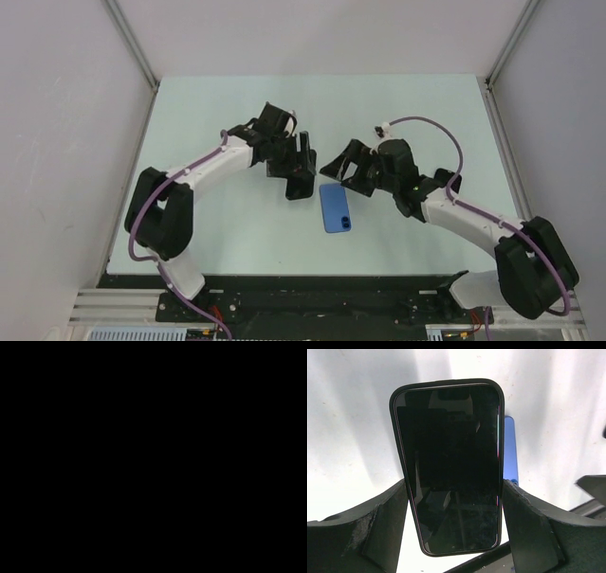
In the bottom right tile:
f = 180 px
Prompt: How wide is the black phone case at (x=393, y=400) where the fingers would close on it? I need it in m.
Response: 0.077 meters.

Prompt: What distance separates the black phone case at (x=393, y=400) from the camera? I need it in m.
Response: 0.120 meters.

